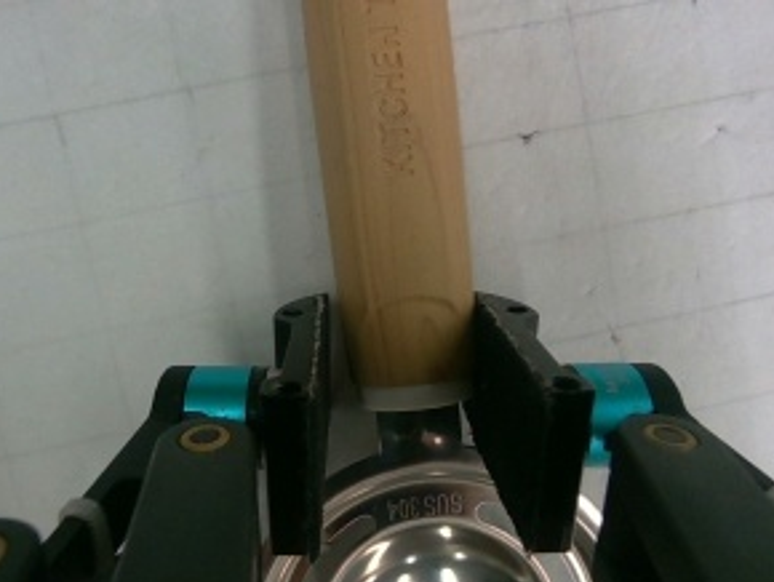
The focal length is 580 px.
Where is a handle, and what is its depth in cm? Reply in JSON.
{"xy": [380, 46], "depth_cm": 7.9}
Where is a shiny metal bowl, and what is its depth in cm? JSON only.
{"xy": [423, 572], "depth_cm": 8.9}
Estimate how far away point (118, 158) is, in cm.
10.4
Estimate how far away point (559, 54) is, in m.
0.11
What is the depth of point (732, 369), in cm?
11.5
